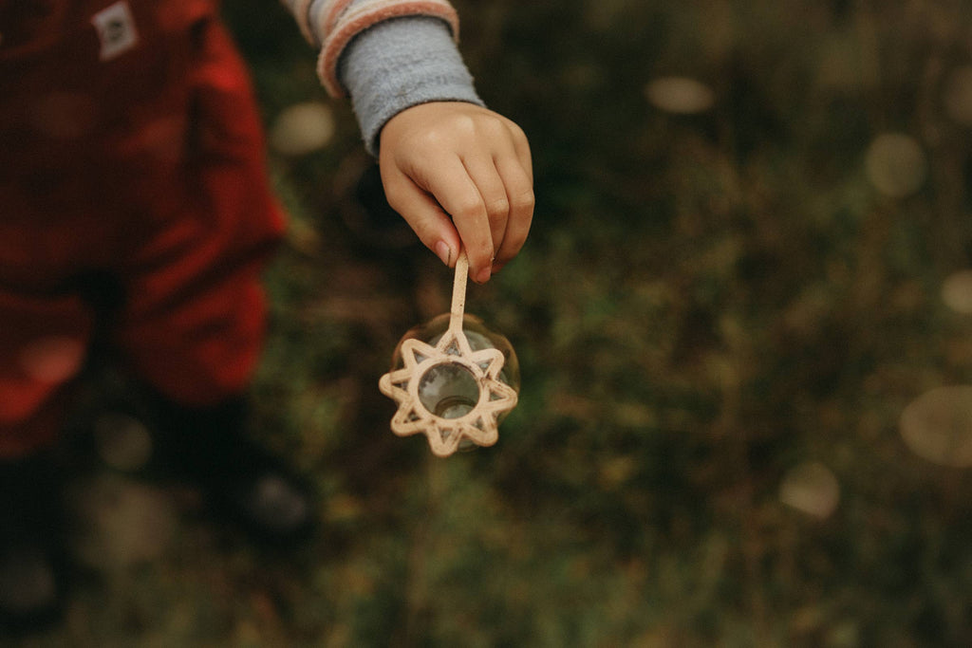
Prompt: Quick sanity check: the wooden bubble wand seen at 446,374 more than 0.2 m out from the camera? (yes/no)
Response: Yes.

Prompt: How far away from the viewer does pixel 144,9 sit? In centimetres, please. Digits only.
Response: 27.9

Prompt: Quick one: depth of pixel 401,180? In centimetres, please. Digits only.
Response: 26.4

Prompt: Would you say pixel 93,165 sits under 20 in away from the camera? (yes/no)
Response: Yes.

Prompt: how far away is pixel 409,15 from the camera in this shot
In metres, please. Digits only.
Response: 0.270

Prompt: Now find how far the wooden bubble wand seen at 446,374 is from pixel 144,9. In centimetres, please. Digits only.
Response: 15.6

